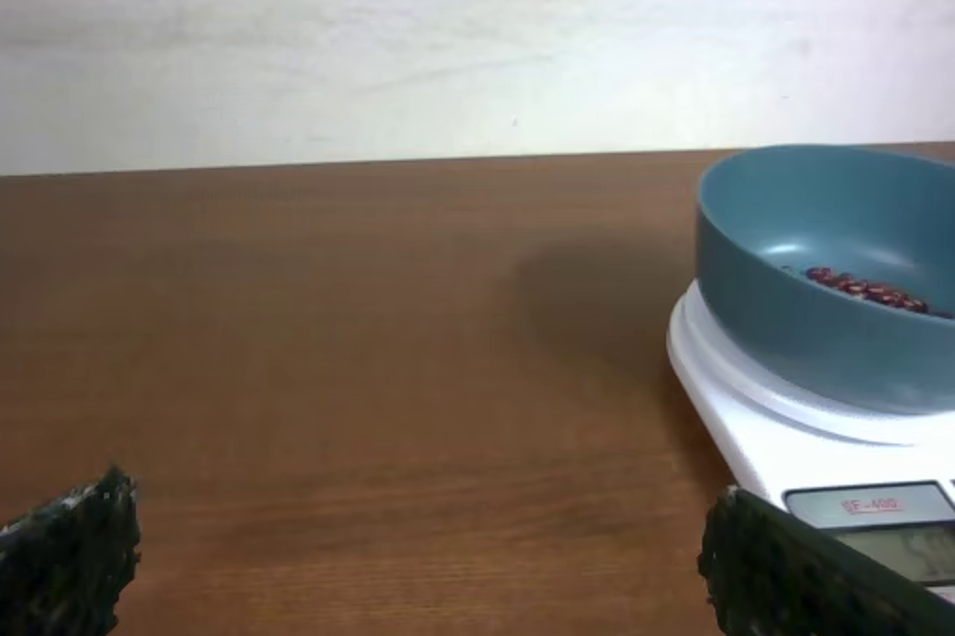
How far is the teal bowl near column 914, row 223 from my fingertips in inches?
14.1
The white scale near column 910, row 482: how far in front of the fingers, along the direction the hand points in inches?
4.9
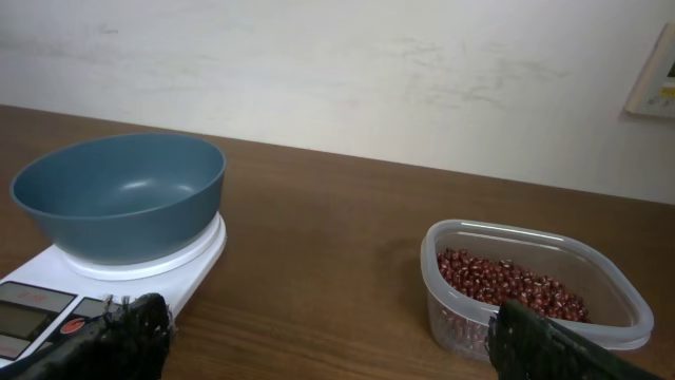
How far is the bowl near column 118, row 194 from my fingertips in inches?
14.2
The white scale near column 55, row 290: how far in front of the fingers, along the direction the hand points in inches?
5.8
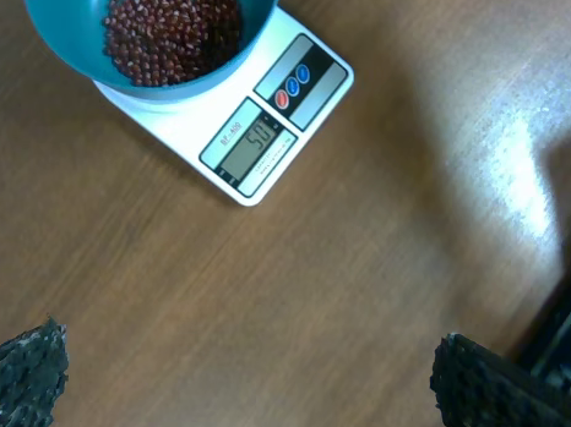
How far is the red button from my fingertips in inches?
10.8
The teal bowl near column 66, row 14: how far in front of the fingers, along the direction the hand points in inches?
9.6
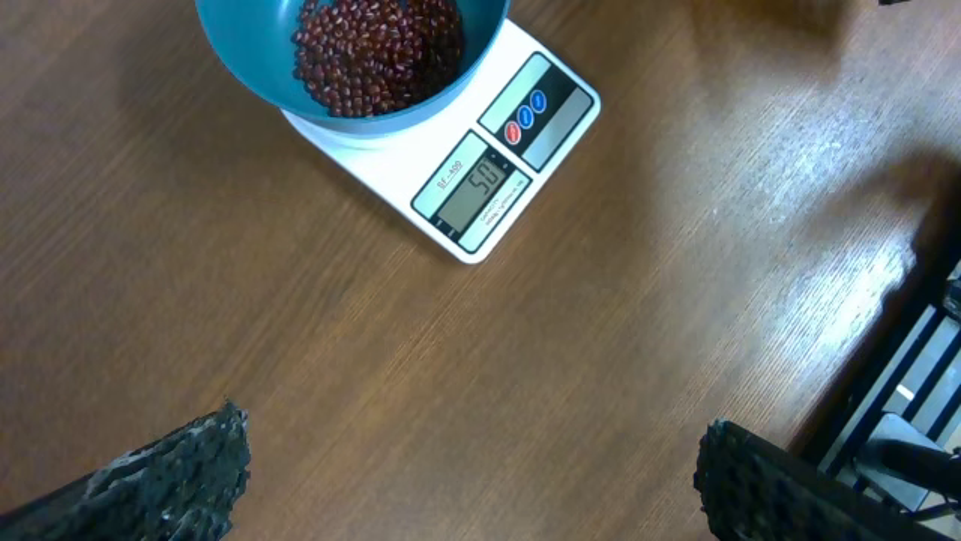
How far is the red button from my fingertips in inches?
10.7
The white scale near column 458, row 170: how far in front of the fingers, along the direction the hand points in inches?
10.1
